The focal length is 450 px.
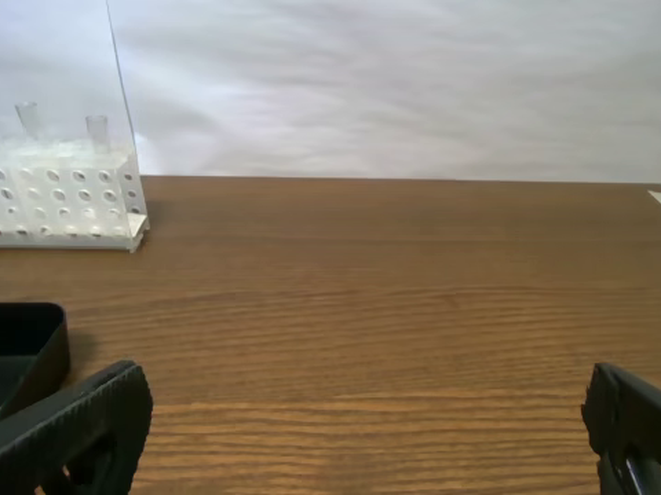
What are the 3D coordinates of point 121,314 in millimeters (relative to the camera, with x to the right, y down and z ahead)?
(-169, 55, 380)

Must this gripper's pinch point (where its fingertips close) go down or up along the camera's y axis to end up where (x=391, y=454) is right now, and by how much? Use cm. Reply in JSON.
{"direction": "down", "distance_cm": 9.8}

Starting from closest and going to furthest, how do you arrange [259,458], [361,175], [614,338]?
[259,458], [614,338], [361,175]

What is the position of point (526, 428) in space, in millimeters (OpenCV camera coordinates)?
(132, 122, 289)

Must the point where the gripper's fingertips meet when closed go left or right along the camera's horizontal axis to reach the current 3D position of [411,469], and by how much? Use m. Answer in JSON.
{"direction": "right", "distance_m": 0.040}

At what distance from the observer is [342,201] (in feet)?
1.88

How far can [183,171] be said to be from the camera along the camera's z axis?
0.62 meters

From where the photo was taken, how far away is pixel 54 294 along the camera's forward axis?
0.40 metres

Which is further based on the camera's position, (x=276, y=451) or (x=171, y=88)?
(x=171, y=88)

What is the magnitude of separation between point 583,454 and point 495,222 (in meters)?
0.32

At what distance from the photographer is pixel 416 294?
41.2 centimetres

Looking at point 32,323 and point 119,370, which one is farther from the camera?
point 32,323

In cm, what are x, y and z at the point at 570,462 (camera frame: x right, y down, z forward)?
(15.1, 13.6, 26.7)

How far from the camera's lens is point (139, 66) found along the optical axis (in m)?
0.55

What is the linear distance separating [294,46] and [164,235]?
0.27m

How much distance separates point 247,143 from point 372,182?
0.18 m

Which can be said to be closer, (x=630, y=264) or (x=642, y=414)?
(x=642, y=414)

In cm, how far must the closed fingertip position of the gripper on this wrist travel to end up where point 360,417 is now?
21.6

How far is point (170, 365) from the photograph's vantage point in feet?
1.09

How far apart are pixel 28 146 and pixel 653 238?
68.4 centimetres

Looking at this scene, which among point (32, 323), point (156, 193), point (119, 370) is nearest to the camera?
point (119, 370)

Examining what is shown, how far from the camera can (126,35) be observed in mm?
531

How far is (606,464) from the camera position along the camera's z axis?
8.1 cm

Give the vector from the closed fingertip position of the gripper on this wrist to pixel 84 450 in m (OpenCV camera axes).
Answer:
(-0.051, 0.005, -0.017)

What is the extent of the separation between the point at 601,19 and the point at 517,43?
0.353 feet

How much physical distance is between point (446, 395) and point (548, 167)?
0.47 meters

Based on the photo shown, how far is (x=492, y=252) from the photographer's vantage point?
48.1 centimetres
